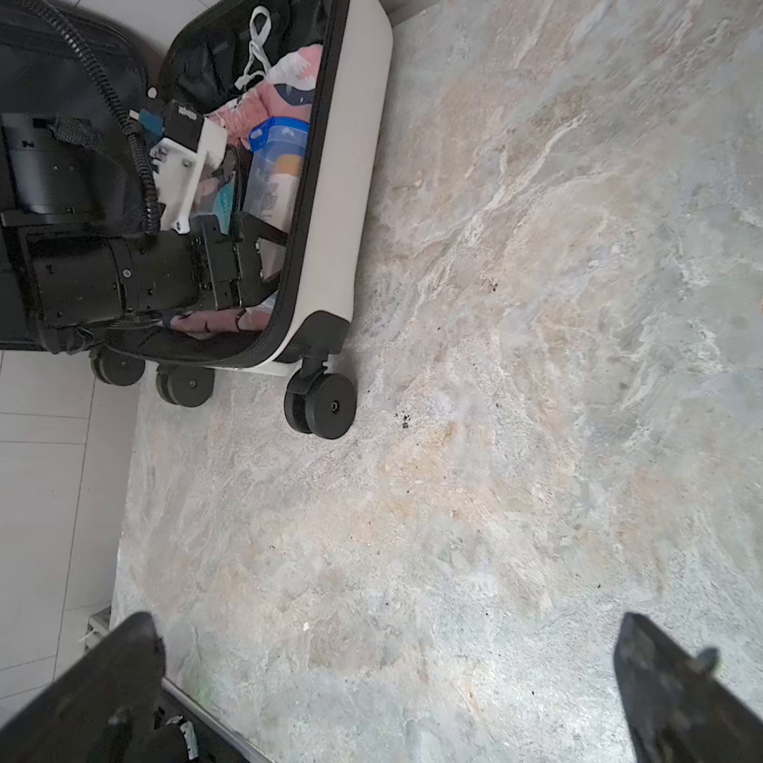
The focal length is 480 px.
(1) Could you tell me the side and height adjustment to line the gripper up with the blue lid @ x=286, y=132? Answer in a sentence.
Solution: You point straight at the blue lid @ x=286, y=132 after moving 7.3 cm to the left and 6.9 cm up.
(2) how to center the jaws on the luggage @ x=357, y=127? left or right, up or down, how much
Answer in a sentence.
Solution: Depth aside, aligning with the luggage @ x=357, y=127 needs a move of 1.2 cm to the left and 7.2 cm up.
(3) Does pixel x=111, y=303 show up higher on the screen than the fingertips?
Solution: Yes.
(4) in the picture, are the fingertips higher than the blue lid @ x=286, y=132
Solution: No.
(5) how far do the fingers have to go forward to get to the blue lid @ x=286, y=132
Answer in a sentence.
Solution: Along the tool axis, the blue lid @ x=286, y=132 sits beyond the tool tip by 39.5 cm.
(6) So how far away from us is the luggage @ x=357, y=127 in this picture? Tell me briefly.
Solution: The camera is separated from the luggage @ x=357, y=127 by 43.0 cm.
